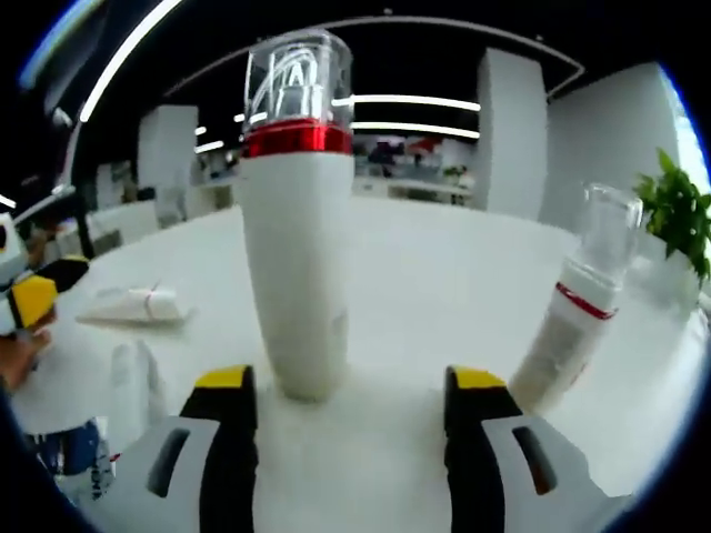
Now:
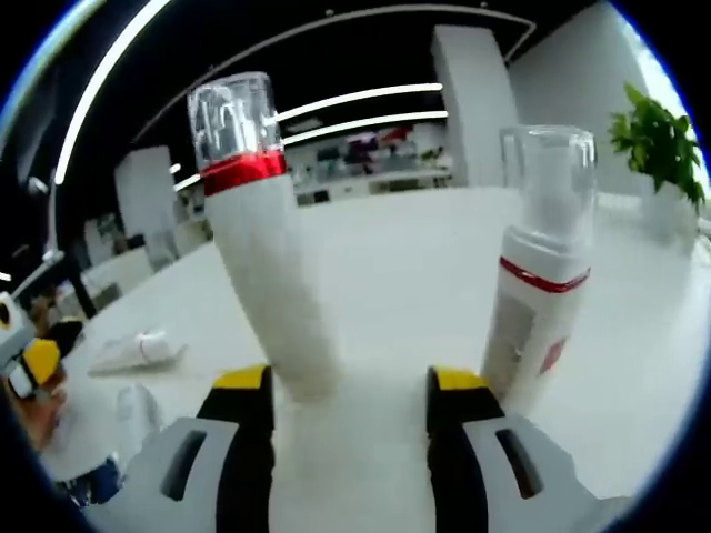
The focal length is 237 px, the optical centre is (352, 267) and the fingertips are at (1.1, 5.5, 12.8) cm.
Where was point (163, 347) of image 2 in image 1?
[171, 306]
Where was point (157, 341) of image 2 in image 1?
[165, 299]
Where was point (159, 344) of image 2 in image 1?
[167, 303]
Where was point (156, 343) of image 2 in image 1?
[163, 301]
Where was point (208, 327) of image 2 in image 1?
[222, 294]
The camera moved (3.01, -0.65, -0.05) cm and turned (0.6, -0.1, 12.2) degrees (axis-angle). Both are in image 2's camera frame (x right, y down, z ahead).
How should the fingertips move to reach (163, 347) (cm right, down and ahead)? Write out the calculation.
Match in image 1: (171, 306)
Lens distortion: too large to triangulate
Depth ≈ 15.0 cm
Right of the camera ≈ -16.5 cm
Down from the camera ≈ 7.0 cm
Offset = (right, down, depth) − fingertips = (-16.5, 7.0, 15.0) − (1.1, 5.5, 12.8) = (-17.6, 1.5, 2.2) cm
Between the fingers? no
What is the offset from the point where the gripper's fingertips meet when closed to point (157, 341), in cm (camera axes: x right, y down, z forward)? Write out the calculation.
Match in image 1: (165, 299)
Lens distortion: too large to triangulate
Depth ≈ 14.8 cm
Right of the camera ≈ -17.2 cm
Down from the camera ≈ 6.6 cm
Offset = (right, down, depth) − fingertips = (-17.2, 6.6, 14.8) − (1.1, 5.5, 12.8) = (-18.3, 1.1, 2.0) cm
Between the fingers? no
